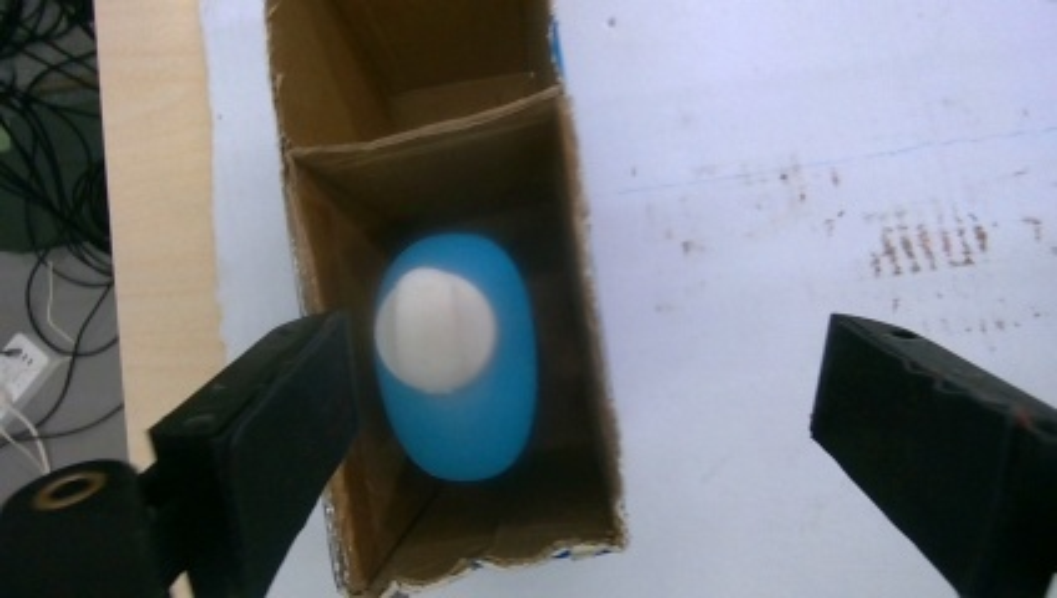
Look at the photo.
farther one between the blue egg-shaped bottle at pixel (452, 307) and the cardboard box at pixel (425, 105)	cardboard box
